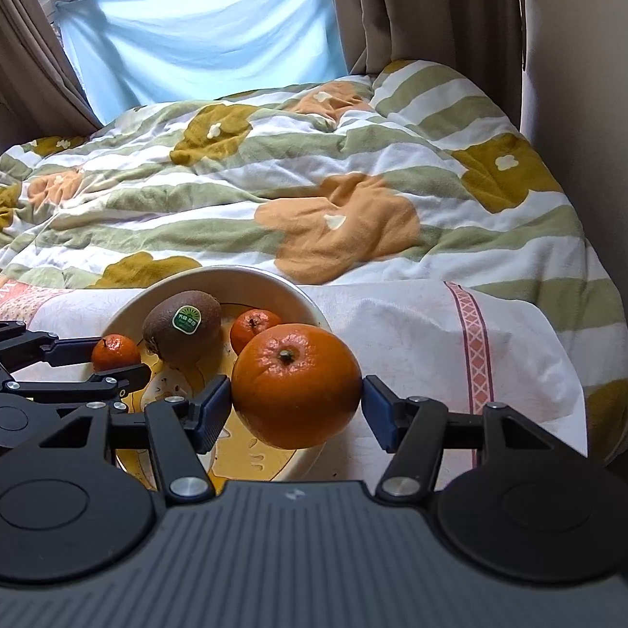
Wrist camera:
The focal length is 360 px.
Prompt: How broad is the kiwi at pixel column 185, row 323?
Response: 59 mm

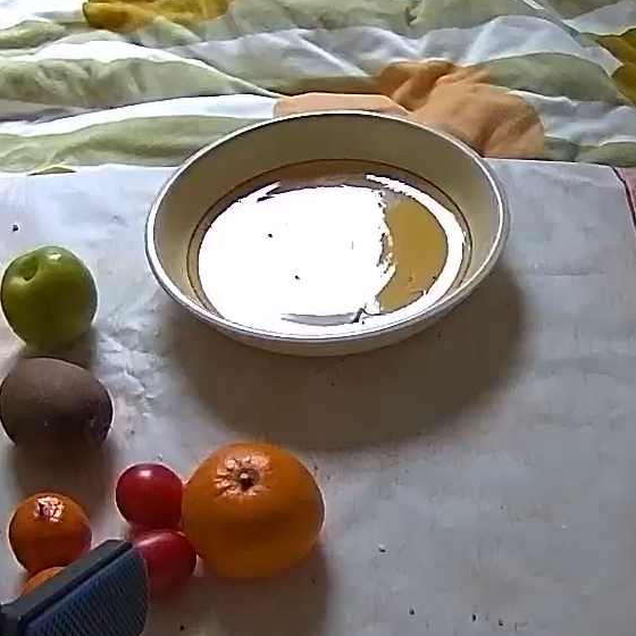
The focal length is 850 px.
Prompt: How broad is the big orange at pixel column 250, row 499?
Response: 57 mm

